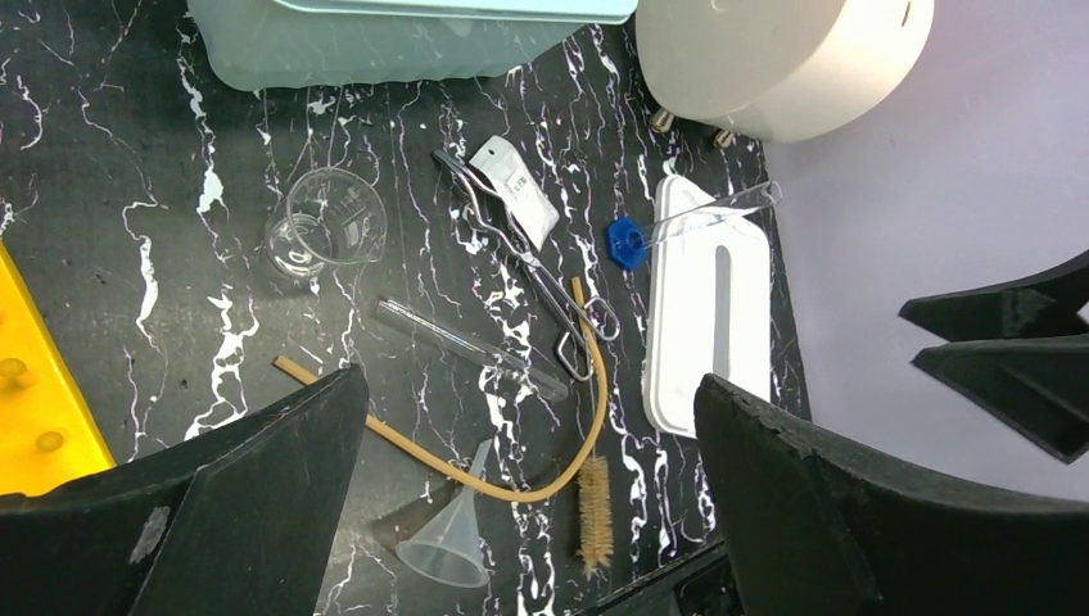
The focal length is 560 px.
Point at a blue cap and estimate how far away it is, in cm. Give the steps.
Location: (626, 240)
Edge pixels: (620, 217), (630, 270)
Size in pixels = sqrt((630 - 620)^2 + (270 - 217)^2) = 54 px
True size ≈ 5.5 cm
Distance from the camera = focal length * true size / size in pixels = 560 * 5.5 / 54 = 57.0 cm
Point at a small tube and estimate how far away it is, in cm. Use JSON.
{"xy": [394, 315], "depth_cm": 40.4}
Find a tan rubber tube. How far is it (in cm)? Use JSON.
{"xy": [501, 493], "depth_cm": 40.7}
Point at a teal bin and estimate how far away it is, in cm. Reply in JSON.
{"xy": [285, 44], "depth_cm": 30.0}
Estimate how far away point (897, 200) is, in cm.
70.8
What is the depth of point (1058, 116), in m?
0.593
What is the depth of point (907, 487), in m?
0.072
